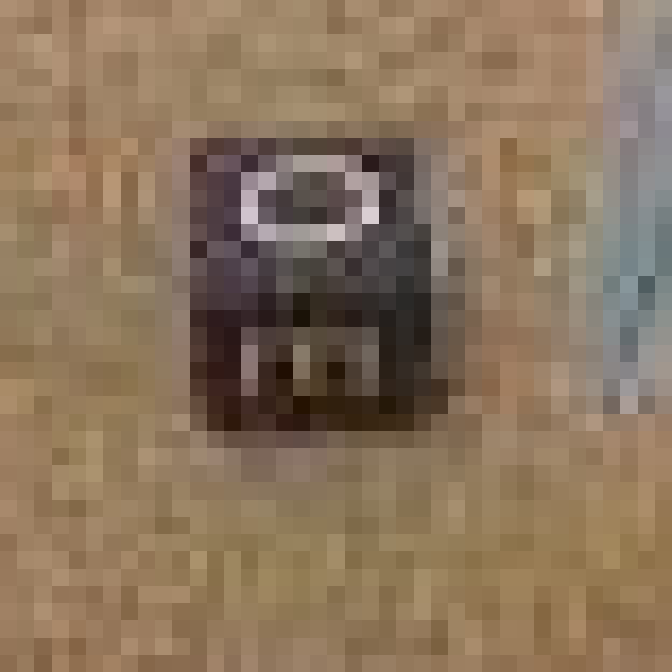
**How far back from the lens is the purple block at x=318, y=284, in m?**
~0.266m

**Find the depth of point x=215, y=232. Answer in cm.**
~27.0cm

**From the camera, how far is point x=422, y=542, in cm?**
~27.4cm

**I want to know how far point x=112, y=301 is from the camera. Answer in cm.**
~30.5cm

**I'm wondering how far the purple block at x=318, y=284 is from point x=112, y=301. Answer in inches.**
~2.1in

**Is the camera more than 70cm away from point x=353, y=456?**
No

